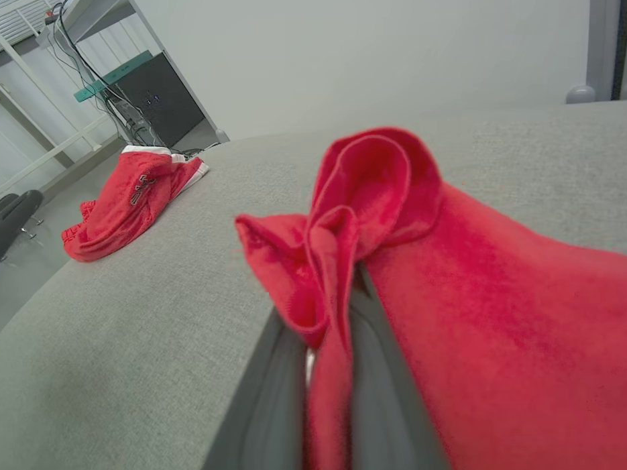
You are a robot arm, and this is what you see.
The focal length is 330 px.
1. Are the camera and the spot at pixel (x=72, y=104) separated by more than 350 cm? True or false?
false
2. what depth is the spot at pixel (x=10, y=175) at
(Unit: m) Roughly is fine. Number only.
2.44
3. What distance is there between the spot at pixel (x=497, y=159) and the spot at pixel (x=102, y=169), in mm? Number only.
2860
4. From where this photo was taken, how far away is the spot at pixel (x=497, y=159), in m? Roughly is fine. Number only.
0.24
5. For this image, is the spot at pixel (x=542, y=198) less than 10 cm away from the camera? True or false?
false
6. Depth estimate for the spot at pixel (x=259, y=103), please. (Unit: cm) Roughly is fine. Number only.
91
